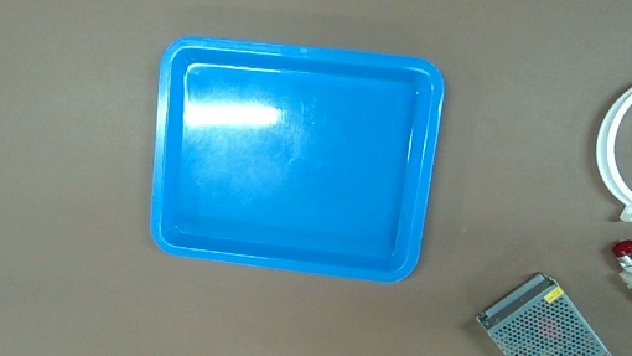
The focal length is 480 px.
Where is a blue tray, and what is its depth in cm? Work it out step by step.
Pixel: (294, 151)
Opposite edges: (157, 142), (430, 173)
Span in the image = sqrt((430 - 157)^2 + (173 - 142)^2) = 275 px
Real span: about 33.1 cm
Depth = focal length * real span / span in the image = 480 * 33.1 / 275 = 57.8 cm
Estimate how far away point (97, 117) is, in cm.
61.6
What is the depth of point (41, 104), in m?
0.620
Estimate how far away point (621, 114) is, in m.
0.539
